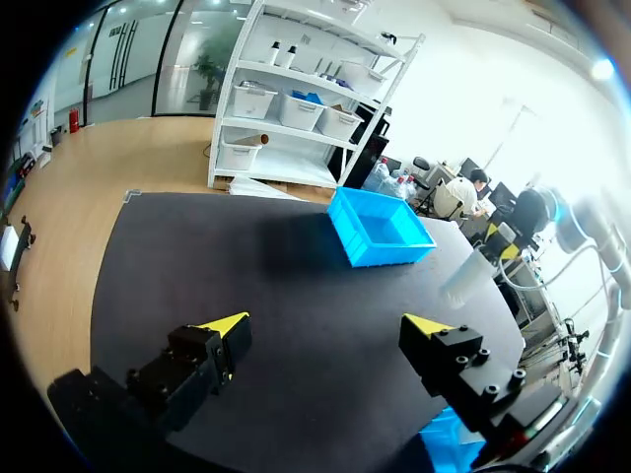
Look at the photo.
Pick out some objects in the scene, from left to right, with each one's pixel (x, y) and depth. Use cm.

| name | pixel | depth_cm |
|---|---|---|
| white storage bin | [236, 157] | 130.6 |
| white storage bin | [254, 102] | 107.5 |
| cardboard tube | [261, 139] | 129.1 |
| white metal shelf | [270, 124] | 118.7 |
| white metal shelf | [270, 164] | 159.8 |
| white storage bin | [295, 112] | 118.6 |
| white metal shelf | [333, 87] | 111.9 |
| white storage bin | [335, 123] | 132.8 |
| white storage bin | [365, 81] | 112.5 |
| blue plastic bin | [373, 229] | 50.9 |
| clear plastic bottle | [380, 171] | 192.4 |
| clear plastic bottle | [389, 186] | 179.5 |
| computer monitor | [468, 165] | 217.6 |

